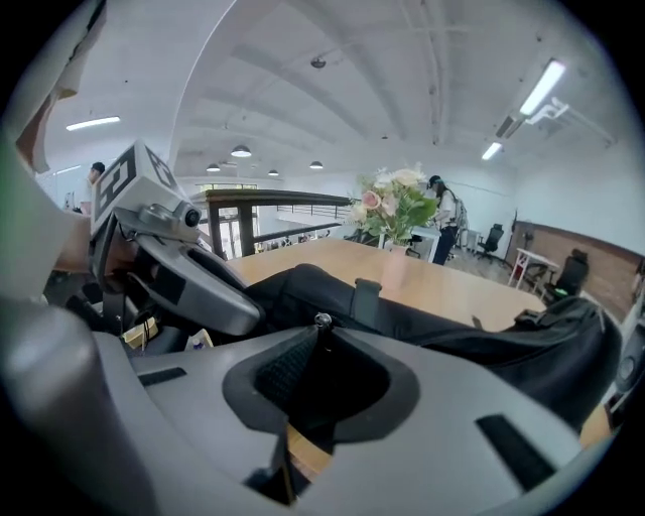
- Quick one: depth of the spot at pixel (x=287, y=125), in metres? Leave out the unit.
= 3.783
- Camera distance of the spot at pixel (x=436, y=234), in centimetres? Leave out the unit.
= 167.6
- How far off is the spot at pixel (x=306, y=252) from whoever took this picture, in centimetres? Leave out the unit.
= 66.2
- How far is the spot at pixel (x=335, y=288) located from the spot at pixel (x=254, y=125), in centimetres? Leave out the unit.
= 558.1
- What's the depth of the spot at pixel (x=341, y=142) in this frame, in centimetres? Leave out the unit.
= 491.4
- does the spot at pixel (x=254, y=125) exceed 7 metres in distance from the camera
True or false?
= false
